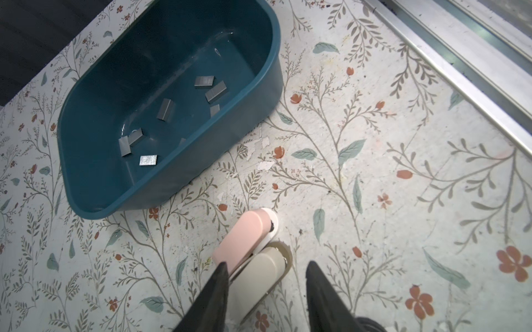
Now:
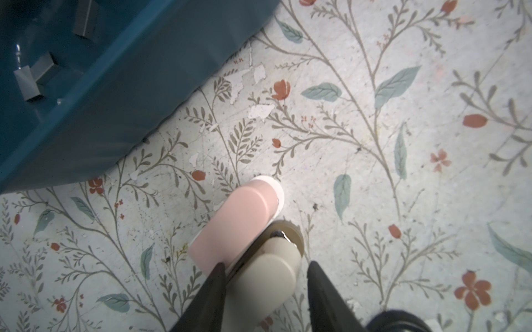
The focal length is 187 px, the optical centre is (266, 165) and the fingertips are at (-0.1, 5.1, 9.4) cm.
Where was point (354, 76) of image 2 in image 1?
[324, 144]
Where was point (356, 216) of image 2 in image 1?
[329, 239]
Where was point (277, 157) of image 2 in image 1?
[275, 196]
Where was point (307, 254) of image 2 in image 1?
[295, 268]
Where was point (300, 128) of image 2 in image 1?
[290, 176]
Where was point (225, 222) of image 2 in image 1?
[234, 235]
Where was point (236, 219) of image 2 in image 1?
[243, 231]
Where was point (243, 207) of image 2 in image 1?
[246, 224]
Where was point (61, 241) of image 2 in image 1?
[123, 253]
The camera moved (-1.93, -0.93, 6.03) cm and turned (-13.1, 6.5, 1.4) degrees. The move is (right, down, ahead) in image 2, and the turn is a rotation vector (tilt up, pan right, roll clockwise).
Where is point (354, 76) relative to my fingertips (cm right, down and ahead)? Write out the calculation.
Match in image 1: (324, 144)
Lens distortion: small
Corrected for the turn = (324, 144) rotated by (13.1, -6.5, -1.4) degrees = (303, 99)
Disparity in x = 303 − 354 = -51 px
Pixels from centre = 303 − 266 = 37 px
Depth = (focal length × move right − pixels from centre × move ahead) / disparity = (187 × (-1.93) − 37 × 6.03) / (-51) = (-360.91 − 223.11) / (-51) = -584.02 / (-51) = 11.5 cm
Right of the camera ≈ 5.4 cm
Down from the camera ≈ -5.2 cm
From the fingertips = (right, down, depth) − fingertips = (5.4, -5.2, 11.5) − (-0.1, 5.1, 9.4) = (5.5, -10.3, 2.1) cm
Is that point where the fingertips would close? no
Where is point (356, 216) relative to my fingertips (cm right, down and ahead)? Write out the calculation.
Match in image 1: (329, 239)
Lens distortion: small
Corrected for the turn = (329, 239) rotated by (13.1, -6.5, -1.4) degrees = (304, 190)
Disparity in x = 304 − 356 = -52 px
Pixels from centre = 304 − 266 = 38 px
Depth = (focal length × move right − pixels from centre × move ahead) / disparity = (187 × (-1.93) − 38 × 6.03) / (-52) = (-360.91 − 229.14) / (-52) = -590.05 / (-52) = 11.3 cm
Right of the camera ≈ 5.4 cm
Down from the camera ≈ 2.8 cm
From the fingertips = (right, down, depth) − fingertips = (5.4, 2.8, 11.3) − (-0.1, 5.1, 9.4) = (5.5, -2.3, 1.9) cm
Is that point where the fingertips would close? no
